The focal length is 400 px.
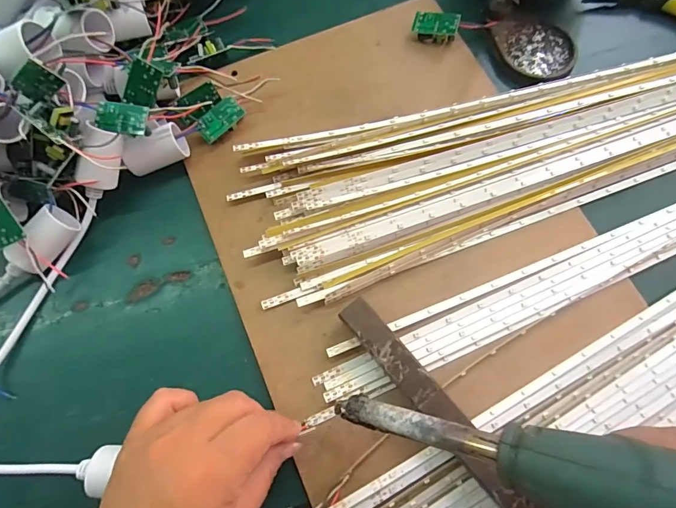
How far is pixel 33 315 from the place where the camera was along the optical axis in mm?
292

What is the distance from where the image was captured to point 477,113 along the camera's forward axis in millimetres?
319

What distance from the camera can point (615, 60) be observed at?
34.9 centimetres

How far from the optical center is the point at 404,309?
0.286 metres

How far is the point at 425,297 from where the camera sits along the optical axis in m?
0.287

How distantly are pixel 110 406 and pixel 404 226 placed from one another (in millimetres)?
234

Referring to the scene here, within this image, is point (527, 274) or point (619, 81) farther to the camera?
point (619, 81)

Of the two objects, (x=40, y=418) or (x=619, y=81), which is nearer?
(x=40, y=418)

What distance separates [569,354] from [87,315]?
0.337 m

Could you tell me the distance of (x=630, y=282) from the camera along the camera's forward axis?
0.288m

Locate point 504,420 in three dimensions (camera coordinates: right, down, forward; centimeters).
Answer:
(10.6, 10.6, 25.8)

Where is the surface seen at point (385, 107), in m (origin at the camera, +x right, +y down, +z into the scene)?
(0.040, -0.122, 0.336)

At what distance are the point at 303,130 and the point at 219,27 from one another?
0.129 m

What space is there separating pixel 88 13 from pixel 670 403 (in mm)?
464

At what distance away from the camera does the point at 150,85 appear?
11.09 inches

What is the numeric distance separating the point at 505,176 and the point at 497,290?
87 mm

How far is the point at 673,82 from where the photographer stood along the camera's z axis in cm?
31.3

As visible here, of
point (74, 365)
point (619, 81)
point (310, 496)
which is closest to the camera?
point (310, 496)

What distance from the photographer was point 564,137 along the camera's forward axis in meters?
0.309

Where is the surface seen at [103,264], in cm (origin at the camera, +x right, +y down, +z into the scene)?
(-17.7, 0.8, 30.6)

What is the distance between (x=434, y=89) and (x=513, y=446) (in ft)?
0.907

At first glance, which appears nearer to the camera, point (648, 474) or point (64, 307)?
point (648, 474)

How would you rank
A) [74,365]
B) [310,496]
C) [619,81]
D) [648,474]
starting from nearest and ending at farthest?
[648,474], [310,496], [74,365], [619,81]
